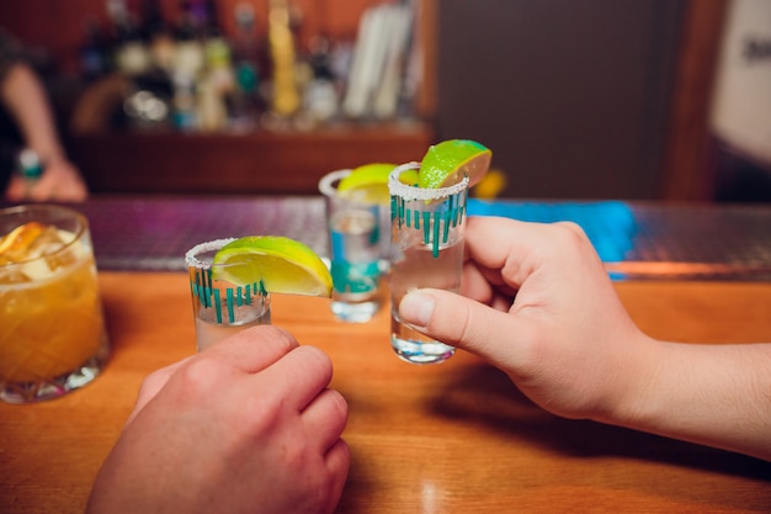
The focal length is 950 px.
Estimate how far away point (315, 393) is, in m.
0.426
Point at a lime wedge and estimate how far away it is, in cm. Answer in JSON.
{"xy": [274, 265], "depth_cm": 44.4}
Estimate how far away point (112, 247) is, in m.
0.680
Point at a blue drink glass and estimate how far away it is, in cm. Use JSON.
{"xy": [352, 250], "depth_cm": 57.6}
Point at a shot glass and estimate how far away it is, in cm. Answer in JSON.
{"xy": [423, 257], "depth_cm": 48.1}
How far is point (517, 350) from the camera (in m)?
0.448
